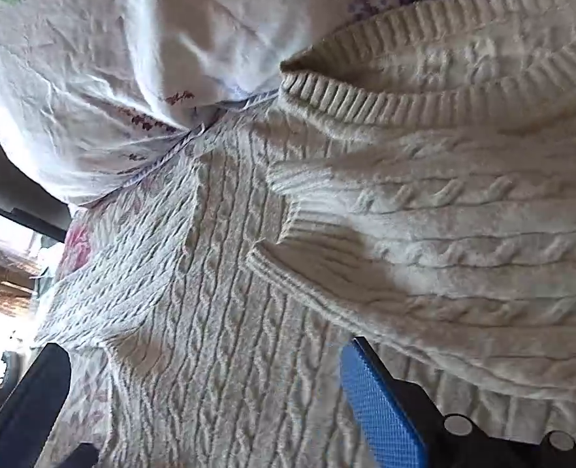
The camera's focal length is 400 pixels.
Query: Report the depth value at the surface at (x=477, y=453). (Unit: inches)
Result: The surface at (x=477, y=453) sits about 2.7 inches away.
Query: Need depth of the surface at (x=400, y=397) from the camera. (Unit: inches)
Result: Estimated at 3.5 inches.
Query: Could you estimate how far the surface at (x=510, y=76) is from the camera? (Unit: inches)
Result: 6.1 inches or so.
